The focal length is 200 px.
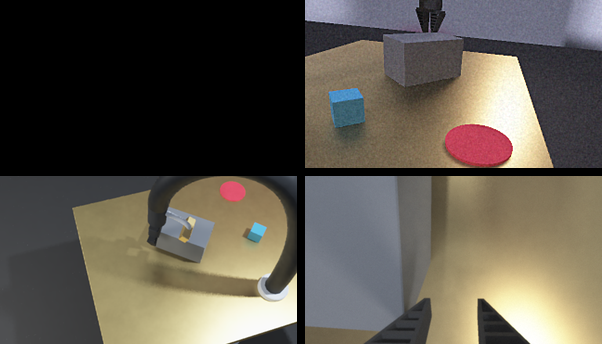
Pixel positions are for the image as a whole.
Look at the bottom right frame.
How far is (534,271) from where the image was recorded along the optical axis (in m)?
0.210

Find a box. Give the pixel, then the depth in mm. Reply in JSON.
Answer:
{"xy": [332, 222], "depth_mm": 96}

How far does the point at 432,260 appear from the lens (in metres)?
0.211

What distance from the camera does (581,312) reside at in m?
0.230

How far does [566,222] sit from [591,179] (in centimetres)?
4.1

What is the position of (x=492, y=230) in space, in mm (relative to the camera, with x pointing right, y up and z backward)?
(39, 29, -193)

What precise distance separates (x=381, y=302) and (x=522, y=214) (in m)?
0.143

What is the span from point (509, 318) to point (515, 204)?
0.136 metres

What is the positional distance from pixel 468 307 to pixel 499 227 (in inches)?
4.02

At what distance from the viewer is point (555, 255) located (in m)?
0.201

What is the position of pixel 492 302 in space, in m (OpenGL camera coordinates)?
(0.045, -0.048, -0.231)

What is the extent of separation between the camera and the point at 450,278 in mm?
220

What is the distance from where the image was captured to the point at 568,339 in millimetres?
250

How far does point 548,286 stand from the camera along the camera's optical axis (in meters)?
0.217

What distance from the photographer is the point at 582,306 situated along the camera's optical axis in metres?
0.227
